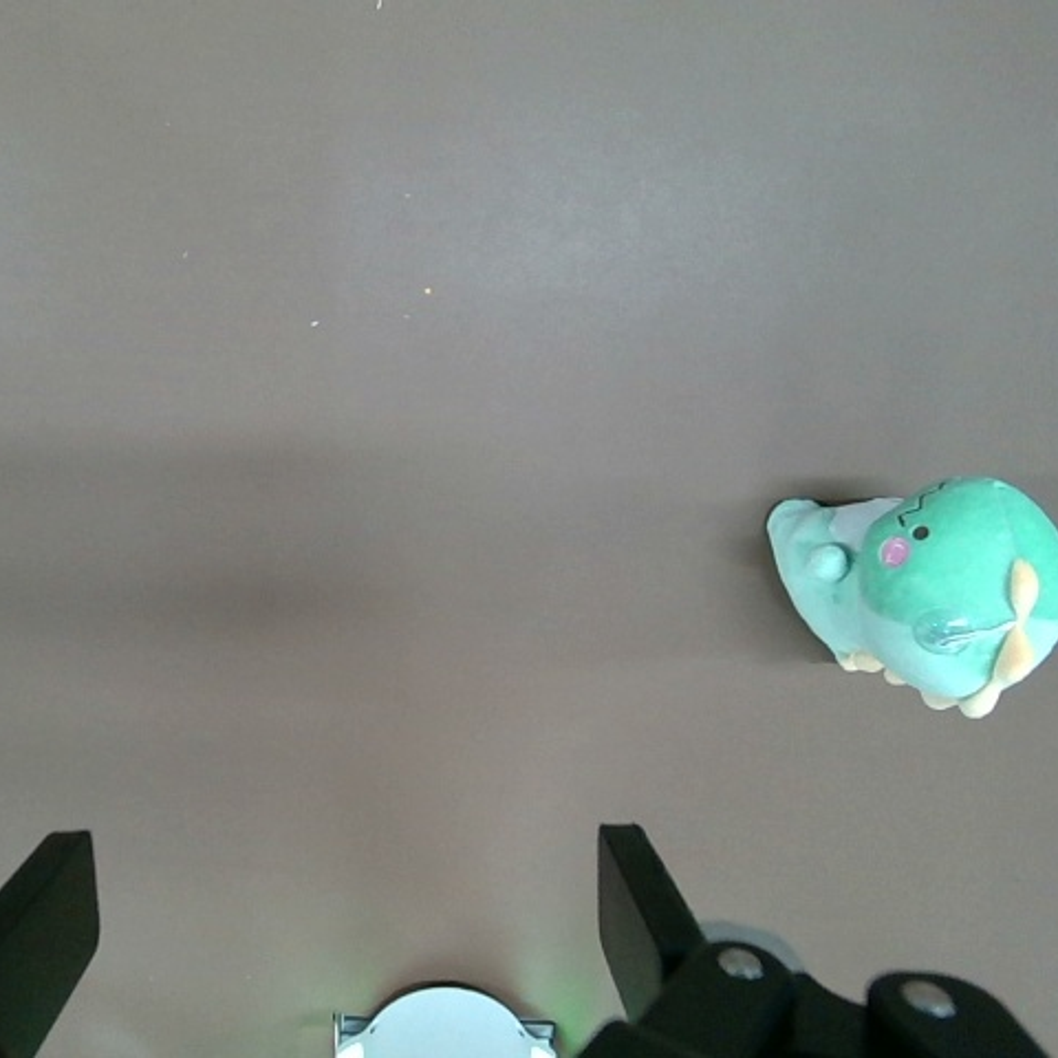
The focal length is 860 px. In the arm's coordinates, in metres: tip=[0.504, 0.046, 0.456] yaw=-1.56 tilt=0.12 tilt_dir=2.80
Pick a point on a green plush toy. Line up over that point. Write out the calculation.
Green plush toy: at (940, 589)
Going straight down, the gripper lands at: (408, 471)
Offset right in the picture ≈ 0.293 m
Offset up in the picture ≈ -0.040 m
Picture right, in the arm's axes = (cos(yaw), sin(yaw)) = (cos(-1.56), sin(-1.56)) = (0.011, -1.000)
Picture up, in the arm's axes = (-sin(yaw), cos(yaw)) = (1.000, 0.011)
Move = offset right · picture right + offset up · picture up = 0.293 · (0.011, -1.000) + (-0.040) · (1.000, 0.011) = (-0.037, -0.293) m
New position = tip + move = (0.504, 0.046) + (-0.037, -0.293) = (0.467, -0.247) m
Length of the move = √((-0.037)² + (-0.293)²) = 0.295 m
Already lined up (within 0.02 m)? 0.295 ≥ 0.02, so no
